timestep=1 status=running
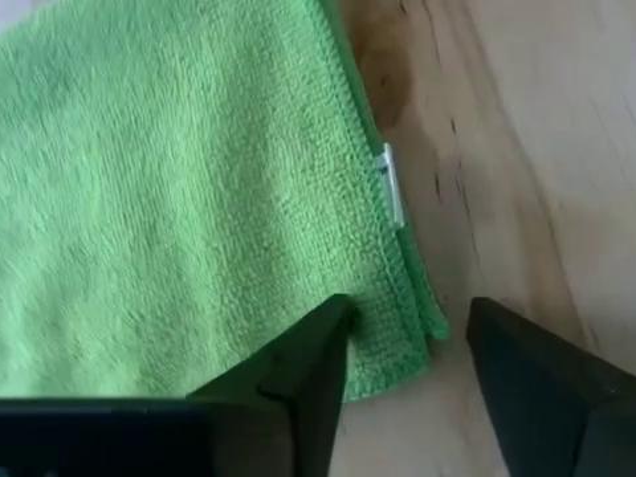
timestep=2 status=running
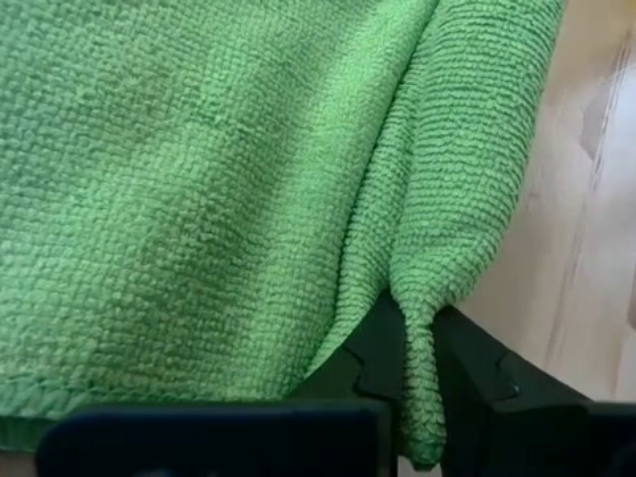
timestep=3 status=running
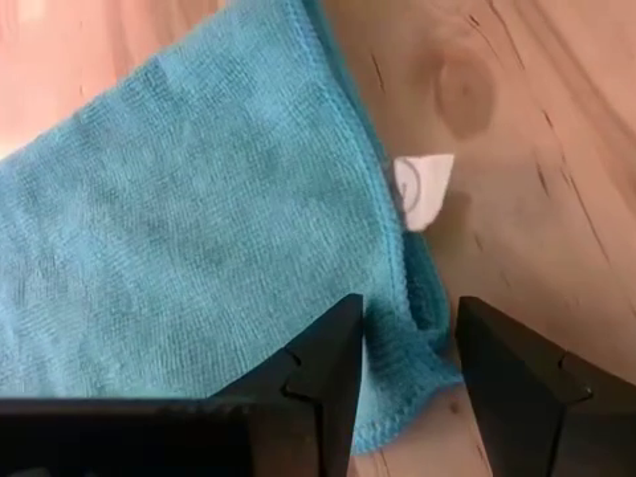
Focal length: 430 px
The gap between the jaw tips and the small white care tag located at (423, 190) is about 1.3in.
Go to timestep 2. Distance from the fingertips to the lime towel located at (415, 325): 0.8in.
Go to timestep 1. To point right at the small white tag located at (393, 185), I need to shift 0.3in left and 1.3in up.
